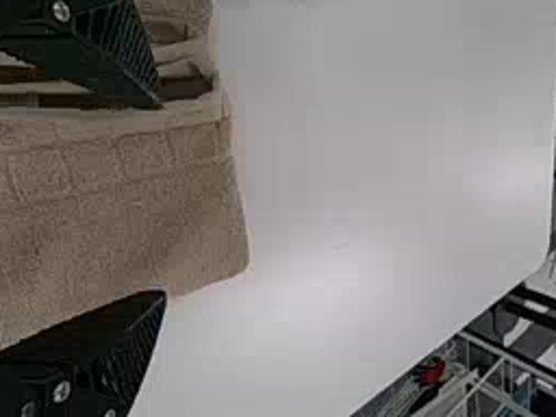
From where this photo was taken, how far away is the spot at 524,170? 0.622m.
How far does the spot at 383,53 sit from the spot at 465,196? 0.226m.
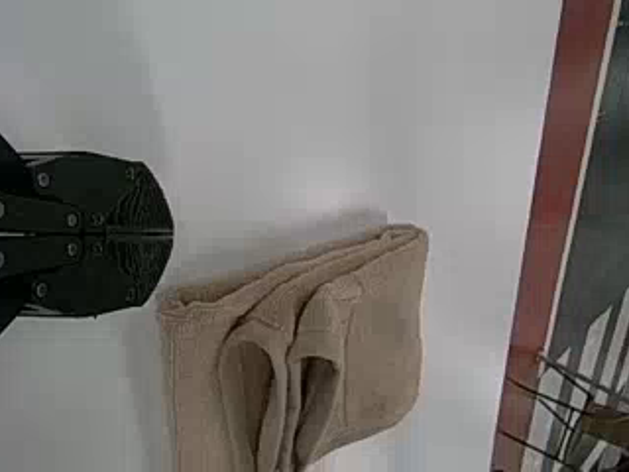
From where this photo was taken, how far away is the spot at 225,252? 0.267m.
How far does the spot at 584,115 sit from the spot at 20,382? 3.162m.
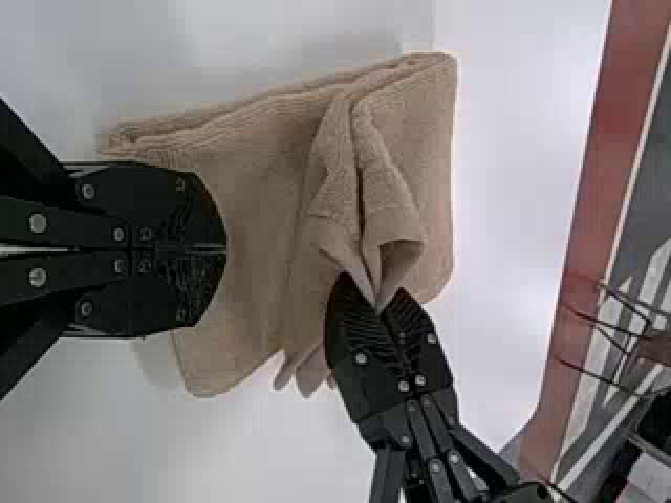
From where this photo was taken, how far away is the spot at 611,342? 4.014m.
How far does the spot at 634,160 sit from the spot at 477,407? 2.961m.
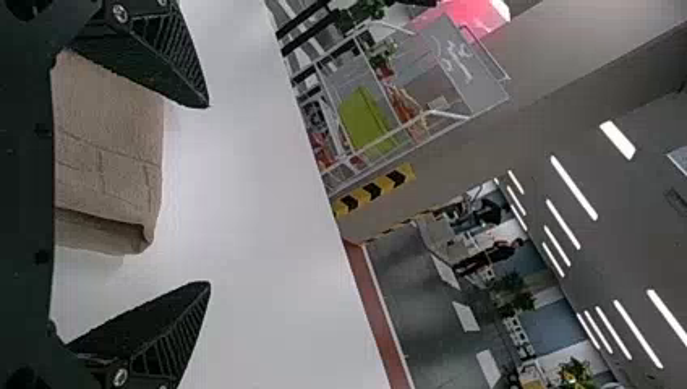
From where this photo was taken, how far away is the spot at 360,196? 2.532m.
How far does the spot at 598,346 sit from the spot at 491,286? 2.901m.
